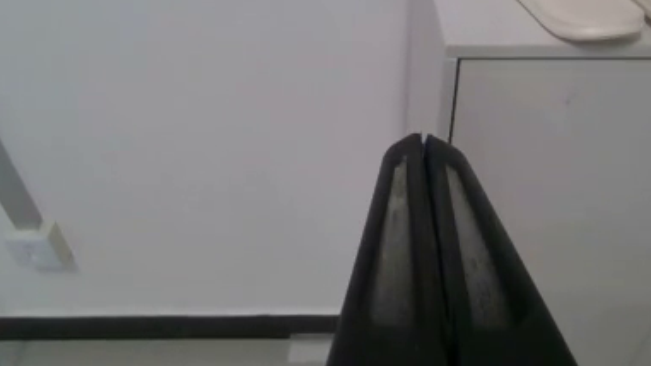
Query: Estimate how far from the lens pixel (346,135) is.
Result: Looks like 25.6 inches.
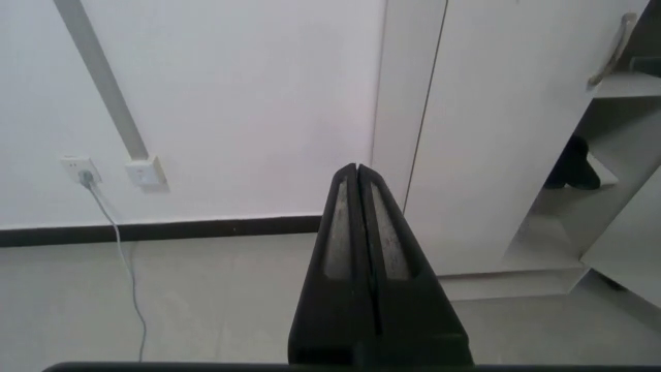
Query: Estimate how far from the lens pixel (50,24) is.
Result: Looks like 20.6 inches.
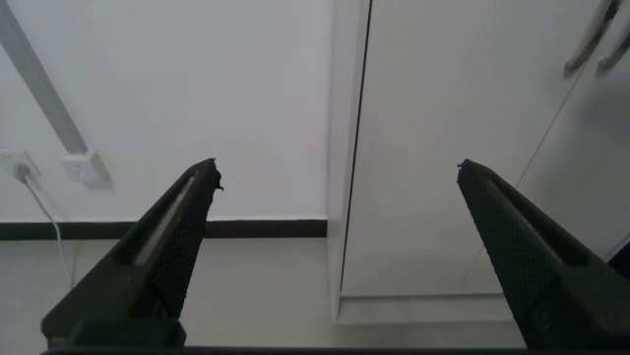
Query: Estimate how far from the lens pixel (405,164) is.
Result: Looks like 14.3 inches.
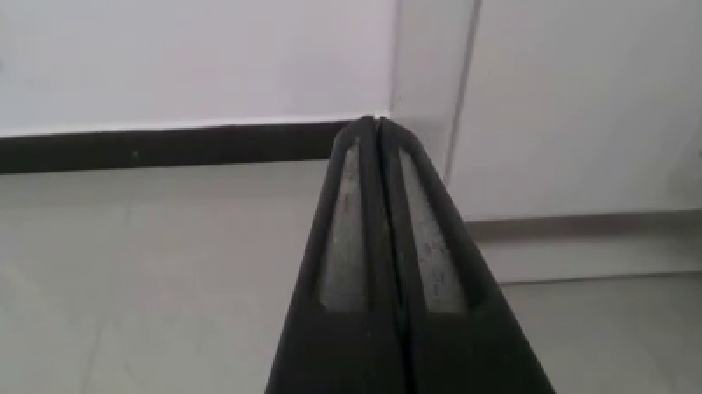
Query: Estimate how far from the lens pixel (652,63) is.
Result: Looks like 17.4 inches.
